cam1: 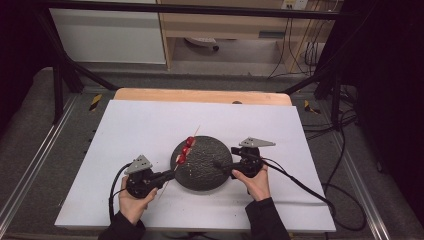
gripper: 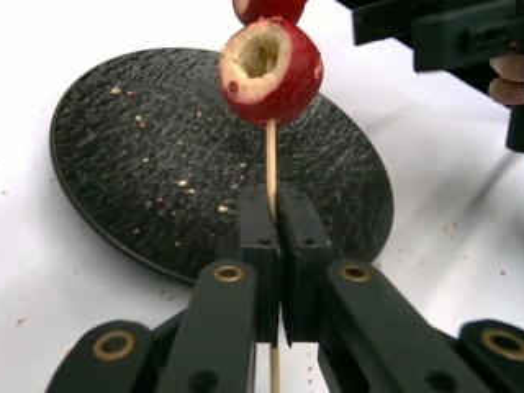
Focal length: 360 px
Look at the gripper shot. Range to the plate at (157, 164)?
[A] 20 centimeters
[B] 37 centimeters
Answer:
A
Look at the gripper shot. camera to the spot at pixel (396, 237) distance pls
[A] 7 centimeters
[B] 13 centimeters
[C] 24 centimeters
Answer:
C
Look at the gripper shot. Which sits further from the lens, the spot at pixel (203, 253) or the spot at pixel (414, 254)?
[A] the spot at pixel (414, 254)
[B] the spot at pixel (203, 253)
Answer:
A
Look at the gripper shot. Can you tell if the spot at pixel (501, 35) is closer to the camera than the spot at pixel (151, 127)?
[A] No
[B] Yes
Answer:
B
